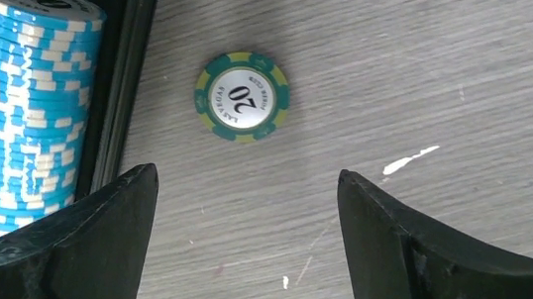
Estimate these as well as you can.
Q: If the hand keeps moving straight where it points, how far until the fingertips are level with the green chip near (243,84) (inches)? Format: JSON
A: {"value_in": 2}
